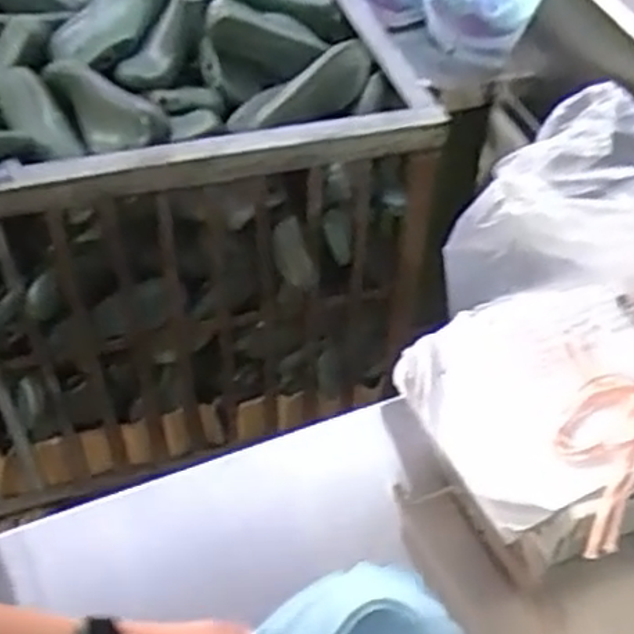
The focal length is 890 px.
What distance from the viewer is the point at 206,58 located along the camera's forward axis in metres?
1.30

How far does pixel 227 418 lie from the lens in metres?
1.45

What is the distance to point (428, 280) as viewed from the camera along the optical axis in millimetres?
1347

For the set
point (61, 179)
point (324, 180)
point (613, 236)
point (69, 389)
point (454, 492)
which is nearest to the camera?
point (613, 236)

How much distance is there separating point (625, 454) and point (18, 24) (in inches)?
39.37

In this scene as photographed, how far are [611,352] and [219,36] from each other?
0.80m

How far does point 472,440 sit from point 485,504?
0.06m

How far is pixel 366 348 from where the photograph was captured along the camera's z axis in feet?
4.68

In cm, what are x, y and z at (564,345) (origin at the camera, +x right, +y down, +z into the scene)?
(21.4, 2.5, 76.4)

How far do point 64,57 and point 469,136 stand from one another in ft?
1.89

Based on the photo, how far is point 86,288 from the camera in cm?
122.9

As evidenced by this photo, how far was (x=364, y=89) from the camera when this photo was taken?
1219 mm

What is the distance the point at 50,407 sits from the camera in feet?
4.43

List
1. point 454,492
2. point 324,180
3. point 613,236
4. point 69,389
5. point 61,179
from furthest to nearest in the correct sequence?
point 69,389 → point 324,180 → point 61,179 → point 454,492 → point 613,236

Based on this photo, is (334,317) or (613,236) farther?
(334,317)

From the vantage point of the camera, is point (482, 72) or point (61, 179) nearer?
point (61, 179)

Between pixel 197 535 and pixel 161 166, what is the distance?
59.7 centimetres

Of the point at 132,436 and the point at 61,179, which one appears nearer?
the point at 61,179

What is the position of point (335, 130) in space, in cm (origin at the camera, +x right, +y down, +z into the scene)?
(2.4, -23.0, 113.2)

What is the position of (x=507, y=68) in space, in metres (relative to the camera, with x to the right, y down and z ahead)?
(0.277, -0.357, 1.322)

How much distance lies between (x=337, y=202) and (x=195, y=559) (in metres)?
0.60

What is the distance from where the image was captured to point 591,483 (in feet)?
2.22

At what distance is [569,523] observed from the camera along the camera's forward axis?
68.1 cm
